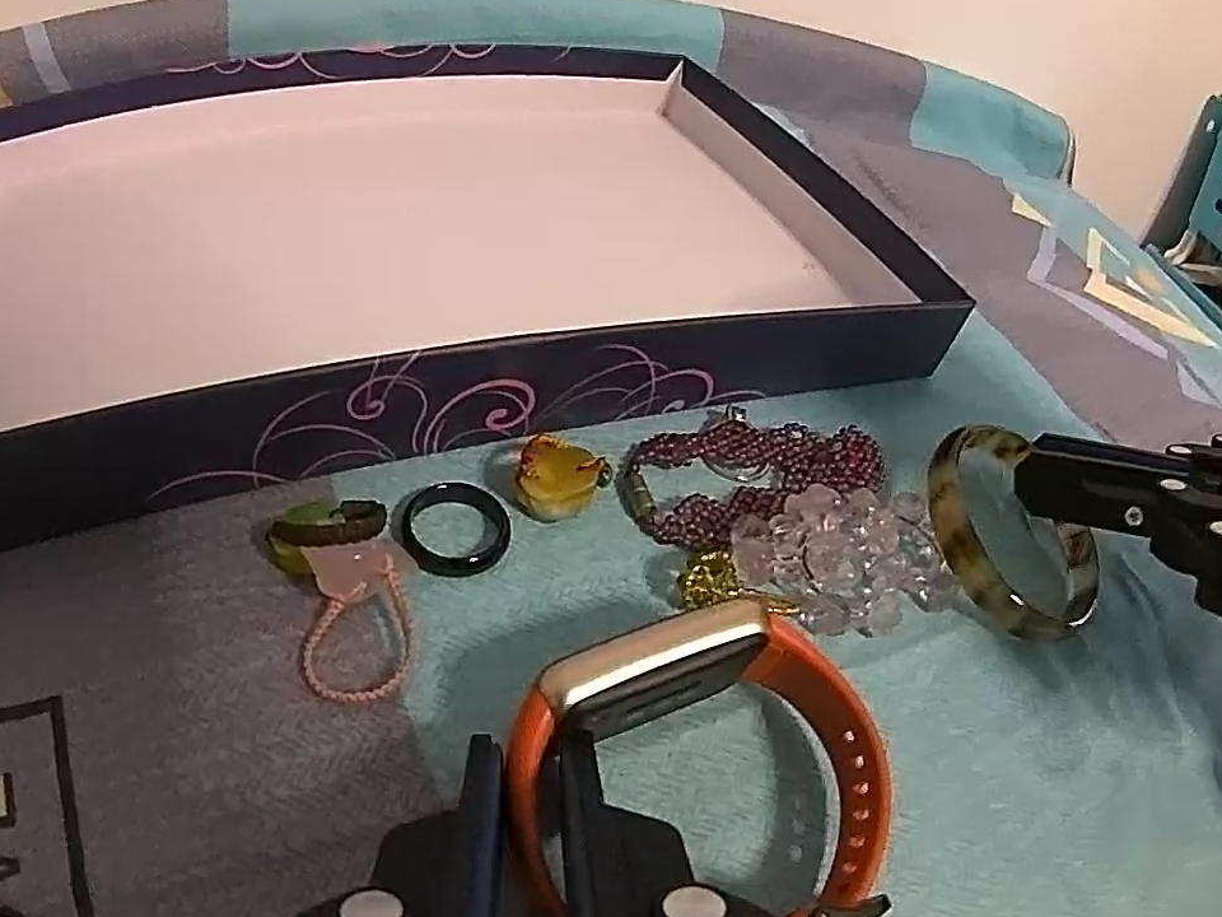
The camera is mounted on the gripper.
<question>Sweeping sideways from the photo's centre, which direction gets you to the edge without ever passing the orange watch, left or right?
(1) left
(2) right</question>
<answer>1</answer>
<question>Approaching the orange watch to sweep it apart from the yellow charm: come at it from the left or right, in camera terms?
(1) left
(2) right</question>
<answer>1</answer>
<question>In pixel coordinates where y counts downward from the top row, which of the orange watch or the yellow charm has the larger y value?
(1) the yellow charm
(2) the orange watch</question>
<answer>2</answer>
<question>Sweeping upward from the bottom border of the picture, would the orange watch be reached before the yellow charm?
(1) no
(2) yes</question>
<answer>2</answer>
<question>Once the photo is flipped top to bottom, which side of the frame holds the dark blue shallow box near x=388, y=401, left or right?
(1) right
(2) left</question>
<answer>2</answer>
